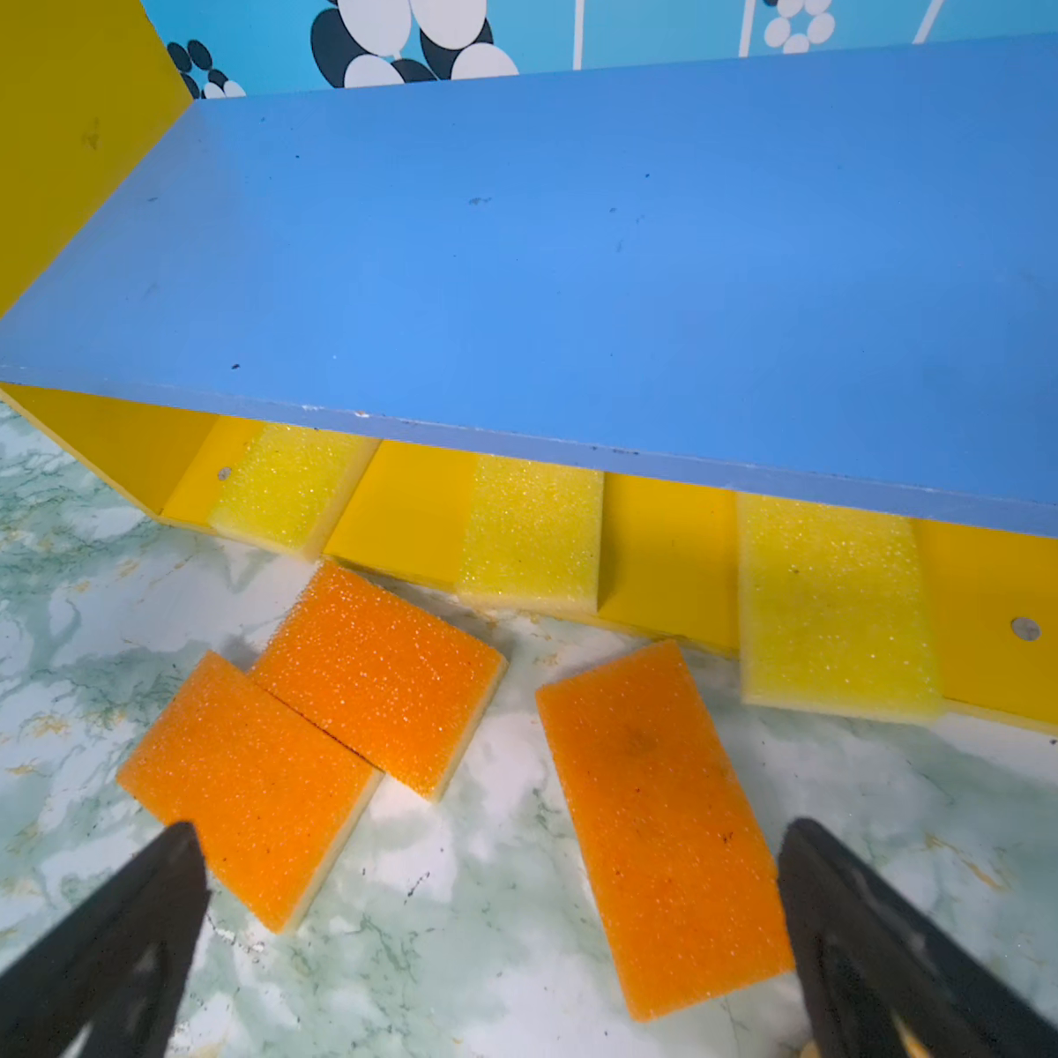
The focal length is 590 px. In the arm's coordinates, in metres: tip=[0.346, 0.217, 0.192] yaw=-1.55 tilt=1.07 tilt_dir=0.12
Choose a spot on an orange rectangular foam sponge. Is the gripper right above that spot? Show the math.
Orange rectangular foam sponge: pixel (681, 865)
Where the gripper would land: (555, 915)
Gap right in the image: about 0.049 m
Gap up in the image: about 0.014 m
Image right, in the arm's axes = (cos(yaw), sin(yaw)) = (cos(-1.55), sin(-1.55)) = (0.021, -1.000)
Image up, in the arm's axes = (-sin(yaw), cos(yaw)) = (1.000, 0.021)
Move = gap right * image right + gap up * image up = 0.049 * (0.021, -1.000) + 0.014 * (1.000, 0.021) = (0.015, -0.049) m
Goal = tip + move = (0.346, 0.217) + (0.015, -0.049) = (0.361, 0.168) m
Length of the move = sqrt(0.015^2 + (-0.049)^2) = 0.051 m
Lined up (within 0.02 m)? 0.051 >= 0.02, so no
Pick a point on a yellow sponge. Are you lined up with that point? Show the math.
Yellow sponge: pixel (839, 651)
Where the gripper would land: (555, 915)
Gap right in the image: about 0.123 m
Gap up in the image: about 0.082 m
Image right, in the arm's axes = (cos(yaw), sin(yaw)) = (cos(-1.55), sin(-1.55)) = (0.021, -1.000)
Image up, in the arm's axes = (-sin(yaw), cos(yaw)) = (1.000, 0.021)
Move = gap right * image right + gap up * image up = 0.123 * (0.021, -1.000) + 0.082 * (1.000, 0.021) = (0.085, -0.121) m
Goal = tip + move = (0.346, 0.217) + (0.085, -0.121) = (0.431, 0.096) m
Length of the move = sqrt(0.085^2 + (-0.121)^2) = 0.148 m
Lined up (within 0.02 m)? 0.148 >= 0.02, so no
